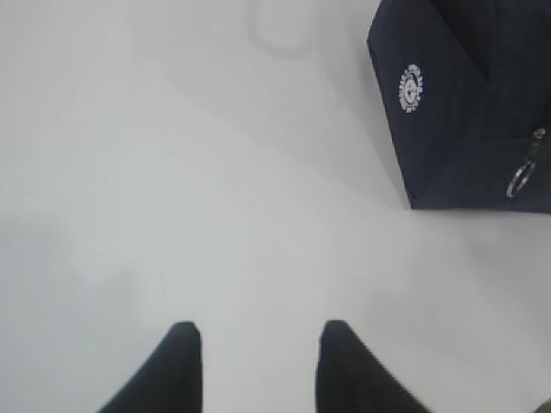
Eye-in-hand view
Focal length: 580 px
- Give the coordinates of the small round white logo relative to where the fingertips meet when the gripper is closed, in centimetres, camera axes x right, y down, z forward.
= (11.4, -12.7, 29.5)
